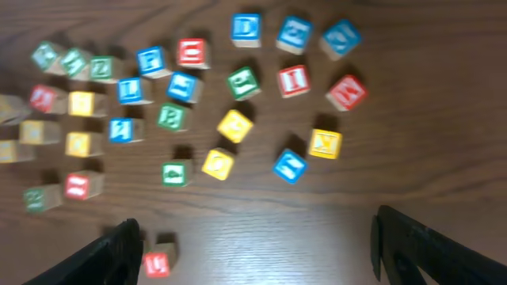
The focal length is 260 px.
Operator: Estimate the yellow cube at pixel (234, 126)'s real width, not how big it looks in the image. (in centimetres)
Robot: Close to 3.3 centimetres.
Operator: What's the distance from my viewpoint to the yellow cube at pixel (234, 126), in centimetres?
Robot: The yellow cube at pixel (234, 126) sits about 30.6 centimetres away.
